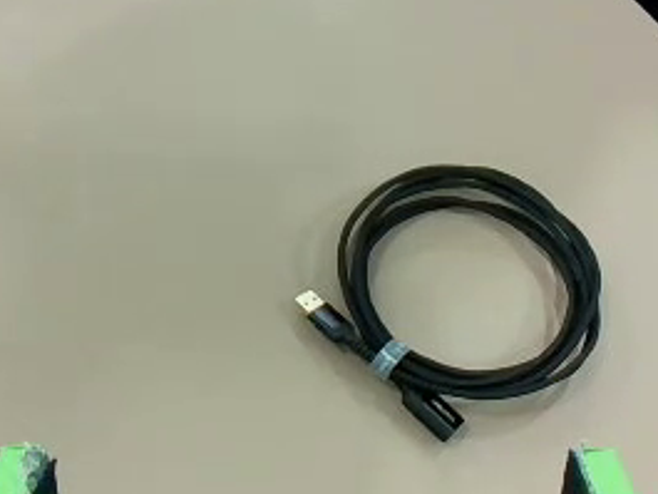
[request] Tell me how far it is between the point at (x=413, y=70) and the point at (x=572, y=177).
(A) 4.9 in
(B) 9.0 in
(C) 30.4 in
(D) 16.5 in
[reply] A
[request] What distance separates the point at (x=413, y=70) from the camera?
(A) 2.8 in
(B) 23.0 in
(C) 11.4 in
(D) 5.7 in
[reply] B
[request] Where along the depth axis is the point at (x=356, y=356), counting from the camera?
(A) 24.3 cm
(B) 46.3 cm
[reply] B
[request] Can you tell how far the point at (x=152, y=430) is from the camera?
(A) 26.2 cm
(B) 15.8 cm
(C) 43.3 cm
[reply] C
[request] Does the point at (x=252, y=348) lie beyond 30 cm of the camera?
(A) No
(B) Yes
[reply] B
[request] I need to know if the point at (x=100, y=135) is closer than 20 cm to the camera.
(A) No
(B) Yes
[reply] A
